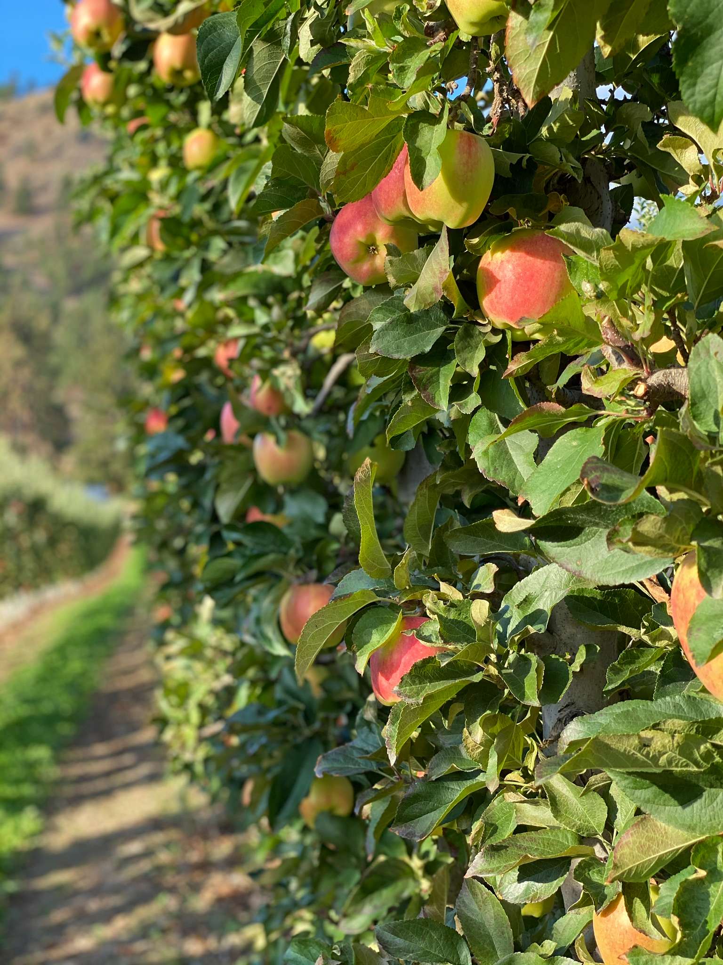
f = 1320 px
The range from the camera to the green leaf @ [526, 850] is 913 millimeters.
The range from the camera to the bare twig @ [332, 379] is 1569 millimeters.
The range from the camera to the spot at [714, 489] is 777 millimeters.
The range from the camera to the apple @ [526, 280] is 916 millimeters.
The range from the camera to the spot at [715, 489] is 777 millimeters.
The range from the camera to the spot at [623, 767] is 802 millimeters.
